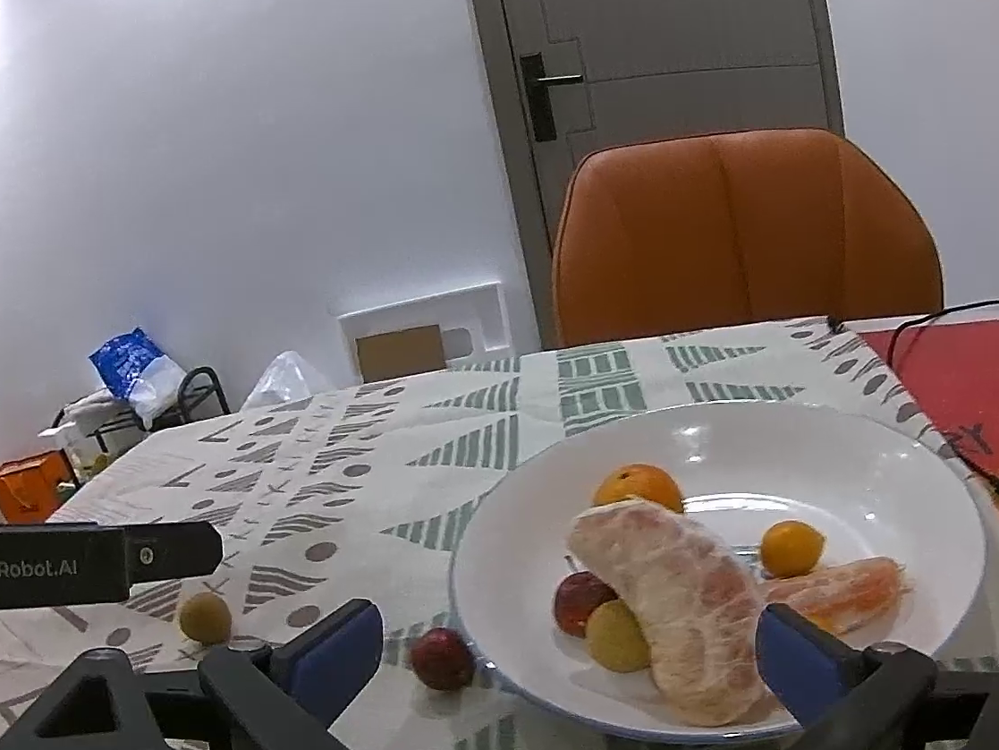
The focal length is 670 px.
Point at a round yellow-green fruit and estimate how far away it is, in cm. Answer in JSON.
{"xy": [618, 648], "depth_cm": 22.6}
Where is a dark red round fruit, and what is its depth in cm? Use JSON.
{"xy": [439, 656], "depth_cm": 24.2}
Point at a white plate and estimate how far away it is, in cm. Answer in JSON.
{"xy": [752, 466], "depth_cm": 31.8}
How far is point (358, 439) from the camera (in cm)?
47.4
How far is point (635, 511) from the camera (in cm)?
23.4
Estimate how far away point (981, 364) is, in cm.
42.4
